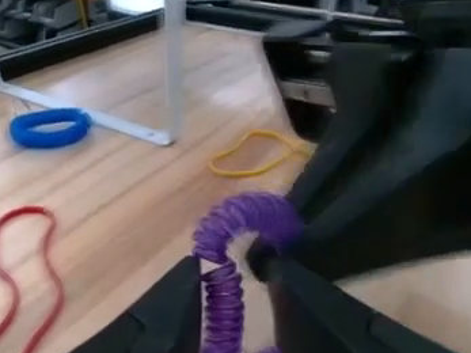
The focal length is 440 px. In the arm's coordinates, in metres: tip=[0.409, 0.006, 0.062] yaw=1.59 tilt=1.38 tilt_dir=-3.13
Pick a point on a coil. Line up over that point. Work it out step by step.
Coil: at (223, 314)
Going straight down, the gripper lands at: (239, 280)
Gap right in the picture ≈ -0.005 m
Gap up in the picture ≈ -0.009 m
Picture right, in the arm's axes = (cos(yaw), sin(yaw)) = (cos(1.59), sin(1.59)) = (-0.019, 1.000)
Picture up, in the arm's axes = (-sin(yaw), cos(yaw)) = (-1.000, -0.019)
Move = gap right × picture right + gap up × picture up = -0.005 × (-0.019, 1.000) + (-0.009) × (-1.000, -0.019) = (0.009, -0.005) m
Target = tip + move = (0.409, 0.006) + (0.009, -0.005) = (0.418, 0.001) m
Length of the move = √(0.009² + (-0.005)²) = 0.010 m
Lined up already (within 0.02 m)? 0.010 < 0.02, so yes
